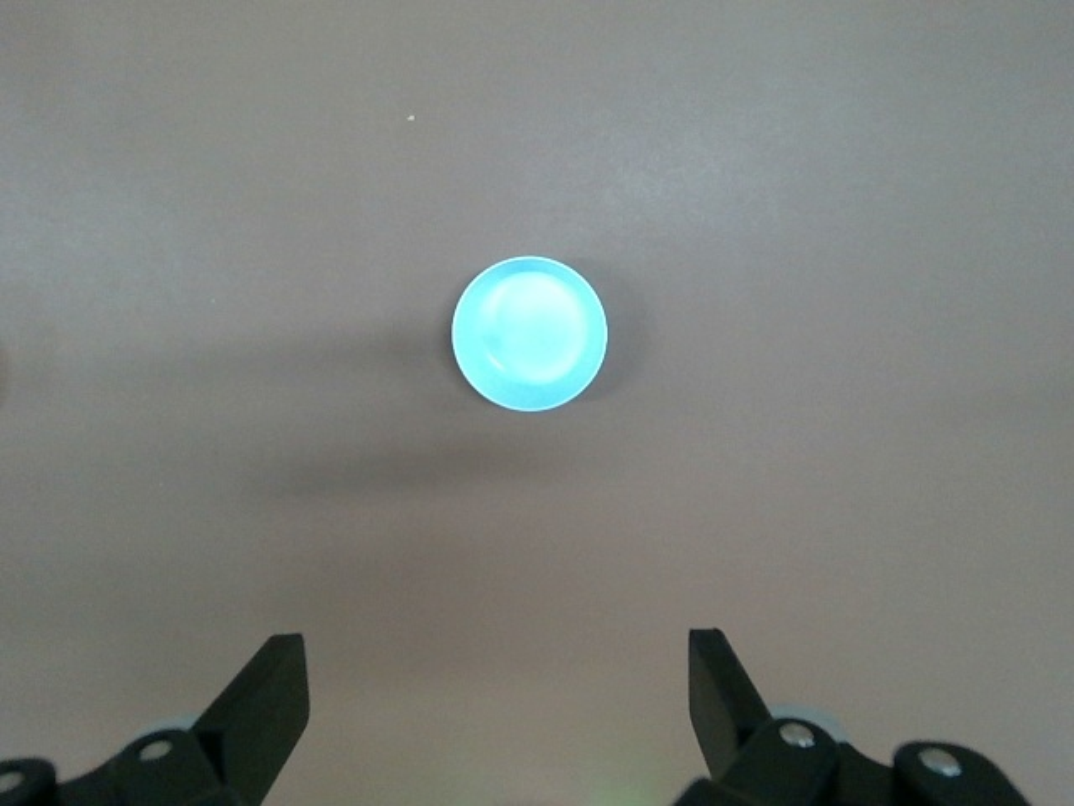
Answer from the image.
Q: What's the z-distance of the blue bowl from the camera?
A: ~544 mm
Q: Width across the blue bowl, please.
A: ~126 mm
